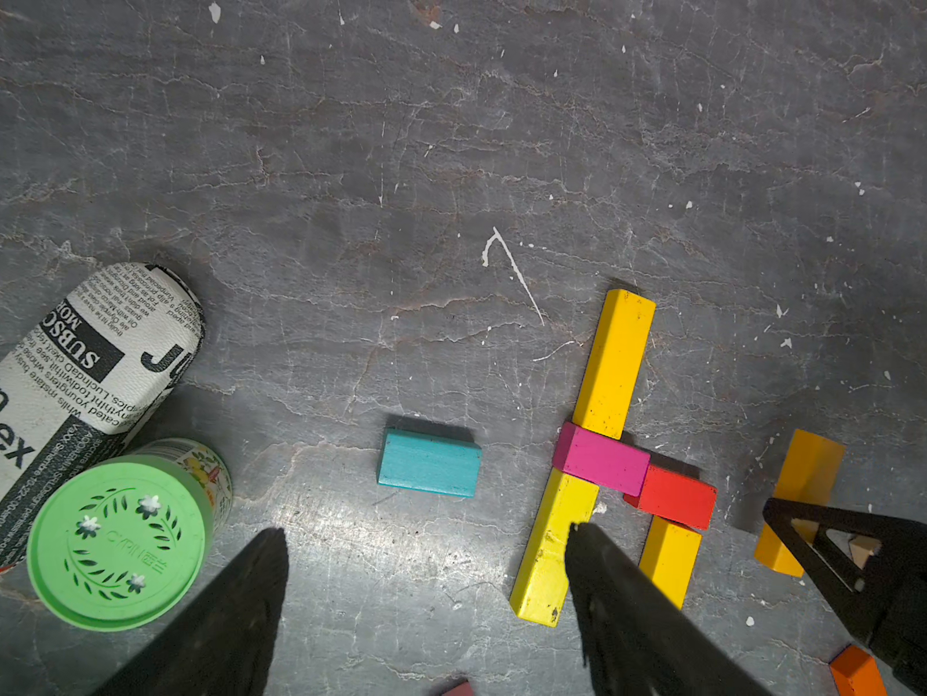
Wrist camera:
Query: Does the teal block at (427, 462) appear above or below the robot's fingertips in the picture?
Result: In the picture, the teal block at (427, 462) is above the robot's fingertips.
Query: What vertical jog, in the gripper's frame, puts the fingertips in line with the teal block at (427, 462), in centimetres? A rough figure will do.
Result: In the gripper's own frame, the vertical correction needed to align with the teal block at (427, 462) is 8 centimetres down.
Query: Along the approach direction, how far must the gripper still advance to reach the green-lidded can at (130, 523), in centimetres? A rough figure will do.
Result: Around 5 centimetres to go.
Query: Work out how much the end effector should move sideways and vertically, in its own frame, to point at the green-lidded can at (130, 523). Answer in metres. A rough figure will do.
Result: It's 0.13 metres to the left and 0.06 metres down.
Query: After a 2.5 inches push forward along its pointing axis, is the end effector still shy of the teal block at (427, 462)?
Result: Yes
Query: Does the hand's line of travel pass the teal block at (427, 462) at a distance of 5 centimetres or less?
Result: No
